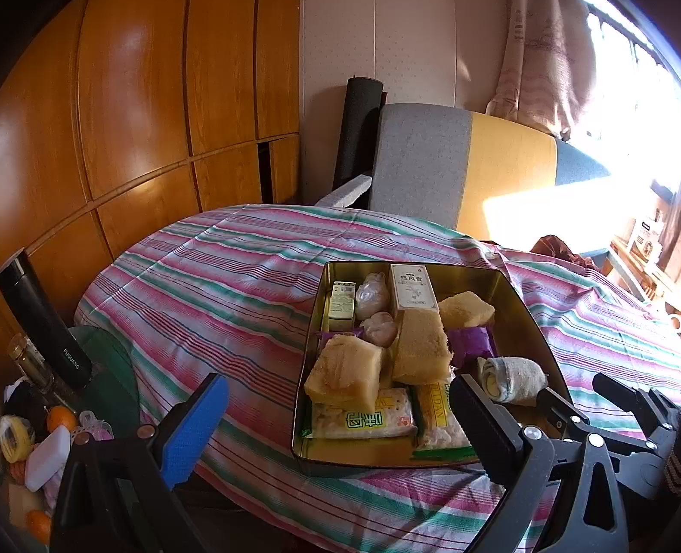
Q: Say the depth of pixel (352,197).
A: Approximately 0.885 m.
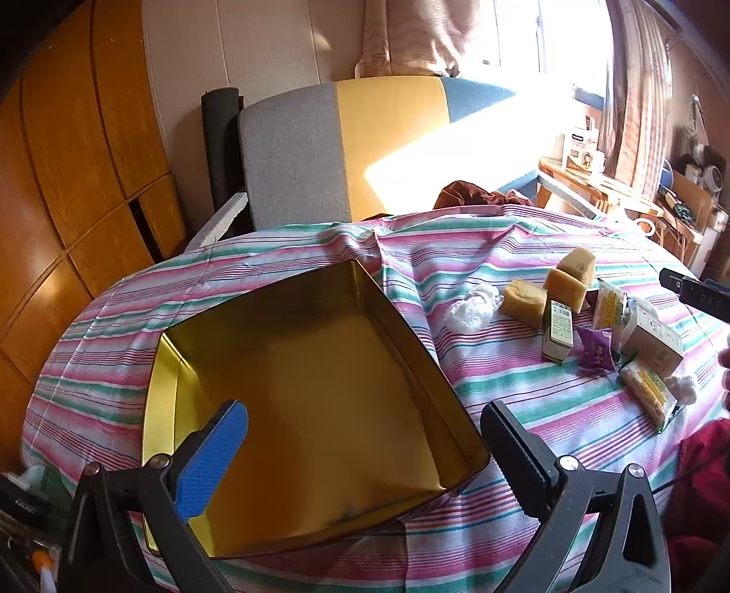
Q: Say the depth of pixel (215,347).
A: Approximately 0.335 m.
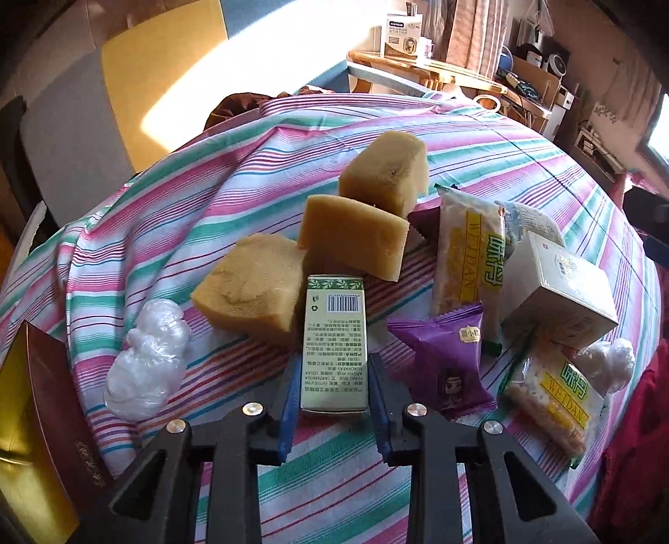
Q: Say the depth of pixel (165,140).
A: Approximately 0.543 m.
